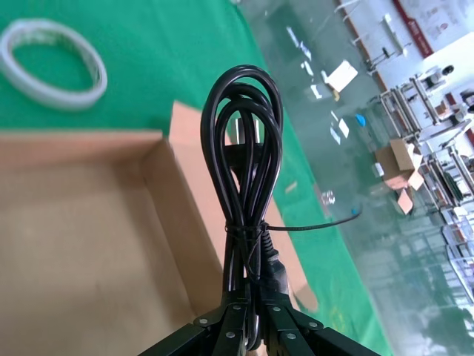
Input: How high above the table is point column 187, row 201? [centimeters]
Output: 4.7 centimetres
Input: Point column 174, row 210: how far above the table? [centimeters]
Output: 2.8 centimetres
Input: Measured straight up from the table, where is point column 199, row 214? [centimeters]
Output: 5.2 centimetres
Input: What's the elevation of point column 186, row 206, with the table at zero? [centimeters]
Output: 4.3 centimetres
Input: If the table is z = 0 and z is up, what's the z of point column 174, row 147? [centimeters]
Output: 5.1 centimetres
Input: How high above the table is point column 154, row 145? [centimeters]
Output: 3.7 centimetres
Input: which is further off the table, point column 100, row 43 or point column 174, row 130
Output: Point column 174, row 130
